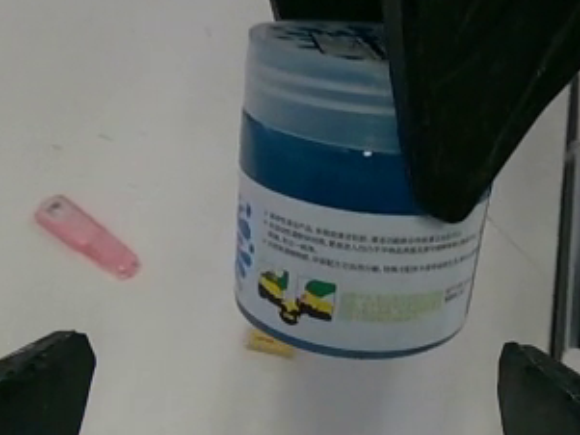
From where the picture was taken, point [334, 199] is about 16.9 cm away.
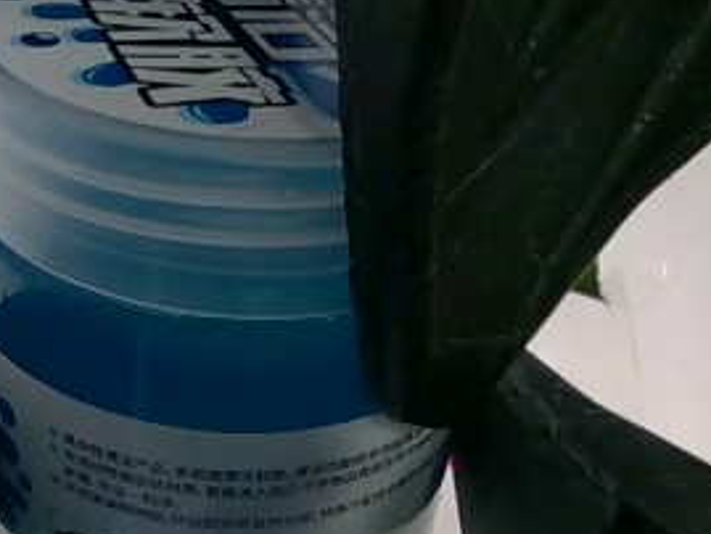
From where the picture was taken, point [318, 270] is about 9.7 cm away.
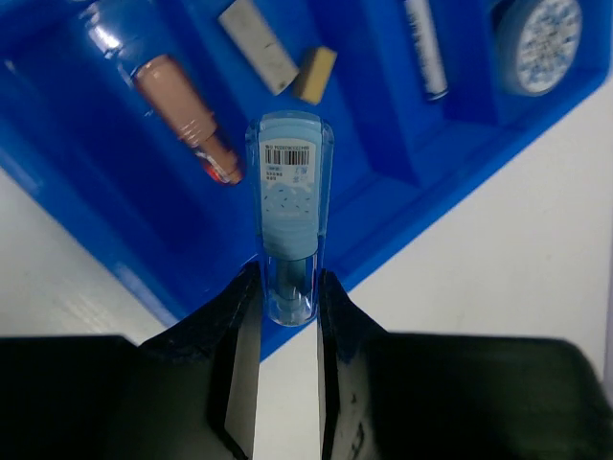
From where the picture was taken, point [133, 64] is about 20.1 cm away.
